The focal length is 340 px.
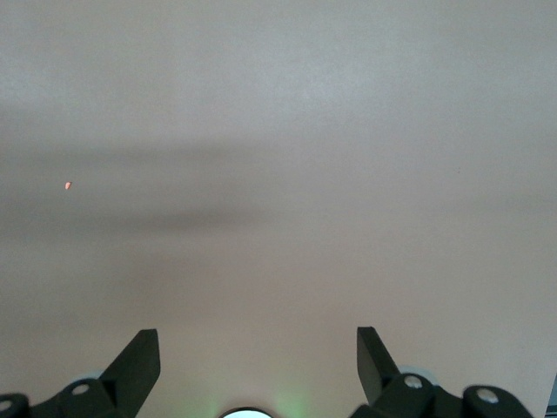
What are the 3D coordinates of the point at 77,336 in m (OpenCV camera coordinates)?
(-0.377, 0.235, 0.620)

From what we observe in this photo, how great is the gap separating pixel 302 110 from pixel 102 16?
1.043 feet

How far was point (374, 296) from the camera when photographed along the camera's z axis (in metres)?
0.641

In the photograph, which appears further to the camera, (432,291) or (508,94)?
(432,291)

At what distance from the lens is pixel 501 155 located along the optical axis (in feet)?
1.900

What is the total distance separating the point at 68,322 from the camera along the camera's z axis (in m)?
0.610

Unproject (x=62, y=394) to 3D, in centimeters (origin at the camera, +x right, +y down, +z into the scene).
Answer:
(-6.6, 5.5, 10.1)

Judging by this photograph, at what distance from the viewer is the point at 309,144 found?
55.0 centimetres

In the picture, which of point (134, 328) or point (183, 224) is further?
point (134, 328)

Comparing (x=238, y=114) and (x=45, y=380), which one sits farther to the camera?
(x=45, y=380)

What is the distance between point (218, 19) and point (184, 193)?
269mm

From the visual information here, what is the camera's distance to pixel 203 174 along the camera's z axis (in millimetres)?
551

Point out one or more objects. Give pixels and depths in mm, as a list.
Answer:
- crumb (68,186): 540 mm

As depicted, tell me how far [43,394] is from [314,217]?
62.9 centimetres

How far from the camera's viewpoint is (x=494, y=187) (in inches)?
23.43

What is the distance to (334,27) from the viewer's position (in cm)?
50.2

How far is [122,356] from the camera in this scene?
124mm

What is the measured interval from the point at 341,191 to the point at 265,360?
1.203ft
